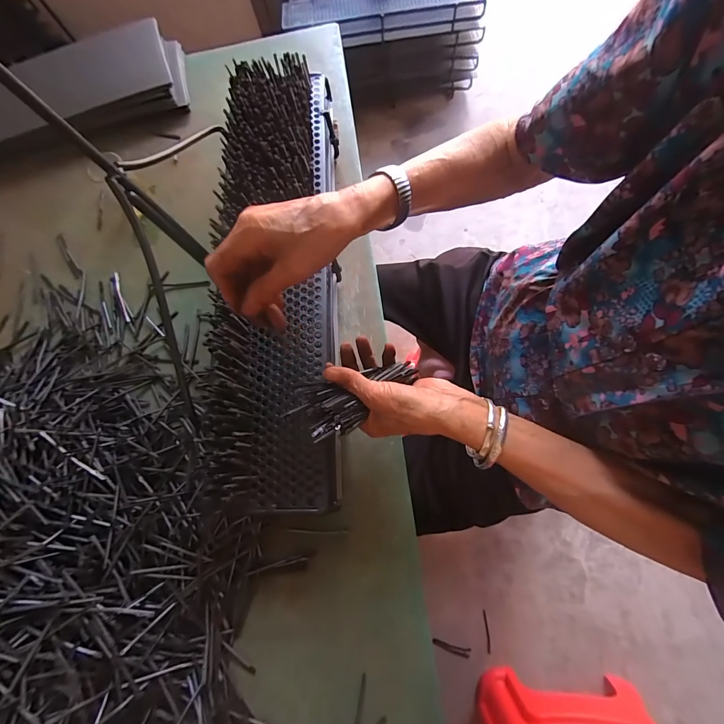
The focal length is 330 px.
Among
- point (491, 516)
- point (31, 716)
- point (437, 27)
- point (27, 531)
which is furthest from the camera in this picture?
point (437, 27)

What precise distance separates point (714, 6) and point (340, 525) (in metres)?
0.501

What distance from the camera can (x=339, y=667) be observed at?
0.381 metres

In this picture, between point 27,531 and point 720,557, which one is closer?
point 720,557

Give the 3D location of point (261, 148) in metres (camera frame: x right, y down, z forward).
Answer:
(-0.129, -0.275, 0.428)

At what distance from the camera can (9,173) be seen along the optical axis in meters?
0.588

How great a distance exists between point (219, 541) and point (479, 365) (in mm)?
423

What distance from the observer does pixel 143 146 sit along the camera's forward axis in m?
0.612

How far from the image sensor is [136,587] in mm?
384

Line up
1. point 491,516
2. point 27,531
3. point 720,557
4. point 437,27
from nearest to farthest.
1. point 720,557
2. point 27,531
3. point 491,516
4. point 437,27

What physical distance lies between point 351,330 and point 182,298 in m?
0.276

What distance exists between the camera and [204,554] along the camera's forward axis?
15.94 inches

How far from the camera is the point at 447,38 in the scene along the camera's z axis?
1.134m

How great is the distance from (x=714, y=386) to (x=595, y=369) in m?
0.087

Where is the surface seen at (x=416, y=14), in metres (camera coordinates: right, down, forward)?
(0.178, -1.134, 1.086)

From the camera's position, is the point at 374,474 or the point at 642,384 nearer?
the point at 642,384

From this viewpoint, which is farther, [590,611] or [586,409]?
[590,611]

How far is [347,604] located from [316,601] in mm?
36

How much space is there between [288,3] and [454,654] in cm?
208.8

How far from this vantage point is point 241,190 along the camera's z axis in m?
0.417

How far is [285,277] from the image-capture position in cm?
27.6

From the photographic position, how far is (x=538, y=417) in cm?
36.8

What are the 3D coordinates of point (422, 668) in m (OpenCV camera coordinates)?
(0.069, 0.352, 0.382)
